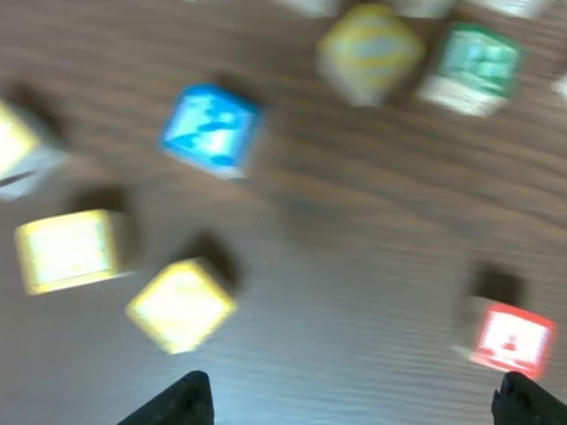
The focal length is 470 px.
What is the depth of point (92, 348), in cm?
22.3
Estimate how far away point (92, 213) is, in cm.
19.5
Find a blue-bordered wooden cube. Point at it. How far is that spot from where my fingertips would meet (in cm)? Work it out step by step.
Where the fingertips would meet: at (345, 399), depth ≈ 9.5 cm
Blue-bordered wooden cube: at (209, 134), depth ≈ 20.1 cm
Ahead = object depth - fingertip depth = 20.1 - 9.5 = 10.6 cm
Right of the fingertips ≈ -6.0 cm
Down from the fingertips ≈ -7.8 cm
Distance = √(ahead² + right² + down²) = √(10.6² + (-6.0)² + (-7.8)²) = 14.5 cm
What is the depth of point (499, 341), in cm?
21.5
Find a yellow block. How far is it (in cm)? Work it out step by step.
Position in the image: (66, 243)
Opposite edges: (64, 216), (78, 285)
Apparent span = √((78 - 64)² + (285 - 216)²) = 70 px
Physical span ≈ 2.9 cm
Distance = focal length · physical span / apparent span = 470 · 2.9 / 70 = 19.5 cm
